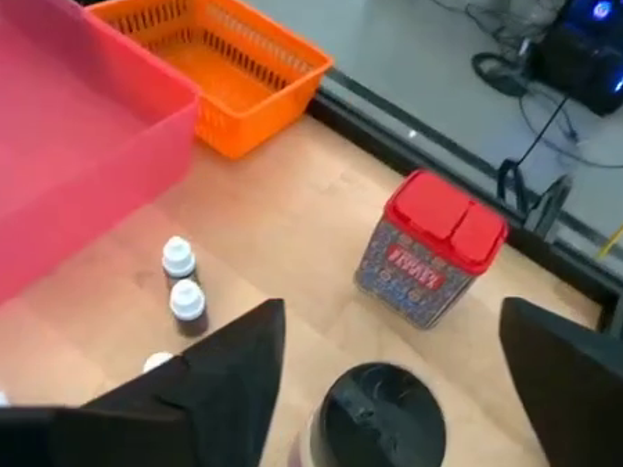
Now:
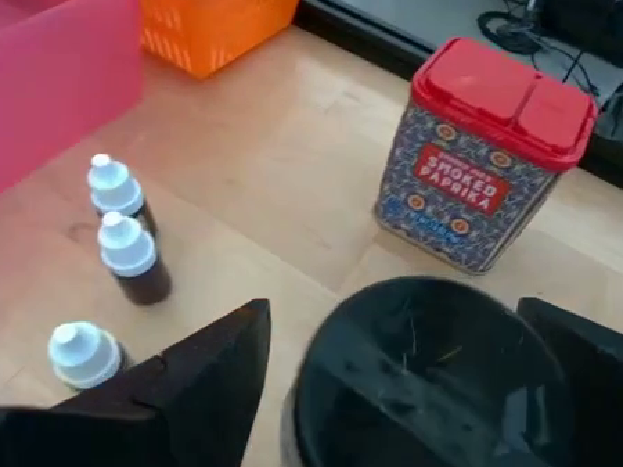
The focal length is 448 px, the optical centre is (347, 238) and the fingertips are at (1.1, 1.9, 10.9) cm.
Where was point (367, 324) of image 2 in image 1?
[359, 382]
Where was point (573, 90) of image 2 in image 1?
[494, 215]
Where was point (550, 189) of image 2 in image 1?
[472, 281]
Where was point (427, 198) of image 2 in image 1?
[392, 274]
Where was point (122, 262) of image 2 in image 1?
[184, 311]
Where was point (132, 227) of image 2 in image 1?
[194, 291]
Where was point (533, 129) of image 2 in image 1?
[459, 247]
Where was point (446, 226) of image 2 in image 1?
[404, 294]
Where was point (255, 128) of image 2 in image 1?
[271, 203]
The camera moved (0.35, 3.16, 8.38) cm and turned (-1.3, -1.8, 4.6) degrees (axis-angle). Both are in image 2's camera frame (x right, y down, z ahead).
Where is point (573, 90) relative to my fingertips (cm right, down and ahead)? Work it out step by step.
Match in image 1: (494, 215)
Lens distortion: small
Without the rotation = (494, 215) rotated by (1.3, 1.8, -4.6) degrees = (507, 192)
Disparity in y = 192 − 90 = 102 px
Pixels from centre = 192 − 238 = -46 px
Depth = (focal length × move down − pixels from centre × move ahead) ÷ disparity = (448 × 3.16 − (-46) × 8.38) ÷ 102 = (1415.68 − (-385.48)) ÷ 102 = 1801.16 ÷ 102 = 17.7 cm
Right of the camera = (x − centre x) × depth ÷ focal length = (573 − 347) × 17.7 ÷ 448 = 8.9 cm
Down from the camera = (y − centre y) × depth ÷ focal length = (90 − 238) × 17.7 ÷ 448 = -5.8 cm
Offset = (right, down, depth) − fingertips = (8.9, -5.8, 17.7) − (1.1, 1.9, 10.9) = (7.8, -7.7, 6.8) cm
If I closed now, would that point be between the fingertips? no
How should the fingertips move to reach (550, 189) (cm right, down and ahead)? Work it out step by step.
Match in image 1: (472, 281)
Lens distortion: small
Without the rotation = (472, 281) rotated by (1.3, 1.8, -4.6) degrees = (490, 260)
Disparity in y = 260 − 189 = 71 px
Pixels from centre = 260 − 238 = 22 px
Depth = (focal length × move down − pixels from centre × move ahead) ÷ disparity = (448 × 3.16 − 22 × 8.38) ÷ 71 = (1415.68 − 184.36) ÷ 71 = 1231.32 ÷ 71 = 17.3 cm
Right of the camera = (x − centre x) × depth ÷ focal length = (550 − 347) × 17.3 ÷ 448 = 7.8 cm
Down from the camera = (y − centre y) × depth ÷ focal length = (189 − 238) × 17.3 ÷ 448 = -1.9 cm
Offset = (right, down, depth) − fingertips = (7.8, -1.9, 17.3) − (1.1, 1.9, 10.9) = (6.7, -3.8, 6.4) cm
If I closed now, would that point be between the fingertips? no
